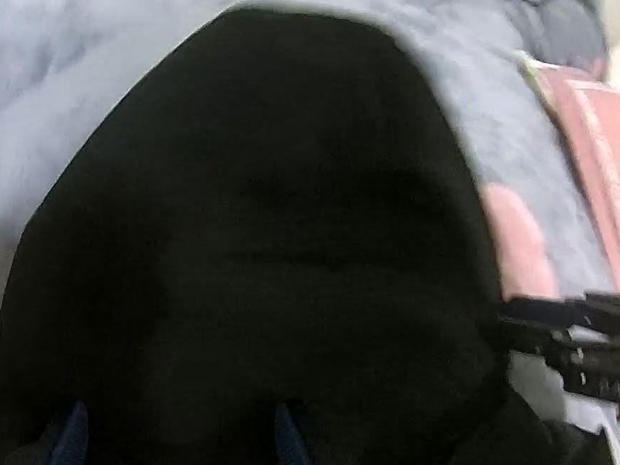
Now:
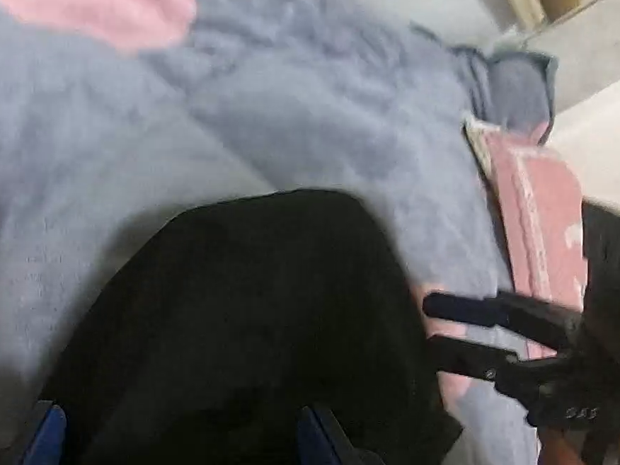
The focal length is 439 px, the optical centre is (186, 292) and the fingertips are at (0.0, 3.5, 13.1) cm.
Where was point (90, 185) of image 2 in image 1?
[130, 46]
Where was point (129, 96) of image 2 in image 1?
out of view
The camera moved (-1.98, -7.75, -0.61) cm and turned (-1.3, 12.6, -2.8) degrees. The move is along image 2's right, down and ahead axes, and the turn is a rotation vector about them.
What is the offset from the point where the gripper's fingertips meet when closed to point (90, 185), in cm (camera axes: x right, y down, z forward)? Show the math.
In image 1: (130, 46)
Lens distortion: too large to triangulate
Depth by eye ≈ 18.5 cm
Right of the camera ≈ -4.2 cm
Down from the camera ≈ -4.7 cm
From the fingertips = (right, down, depth) − fingertips = (-4.2, -4.7, 18.5) − (0.0, 3.5, 13.1) = (-4.2, -8.2, 5.4) cm
Between the fingers? no
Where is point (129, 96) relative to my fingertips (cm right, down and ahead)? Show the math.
In image 1: out of view, so can't triangulate
Depth by eye ≈ 21.4 cm
Right of the camera ≈ -3.0 cm
Down from the camera ≈ -10.3 cm
From the fingertips = (right, down, depth) − fingertips = (-3.0, -10.3, 21.4) − (0.0, 3.5, 13.1) = (-3.0, -13.8, 8.3) cm
Between the fingers? no
